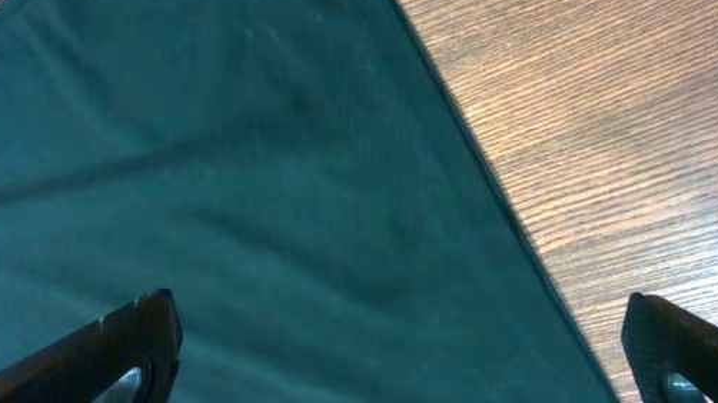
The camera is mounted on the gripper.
Gust hitting the black fabric seen at [218, 147] on its outward-facing side: would it move right or left in the photo?
Right
The black fabric seen at [218, 147] would fall on which page of a book spread, right or left, if the image is printed as-is?
Left
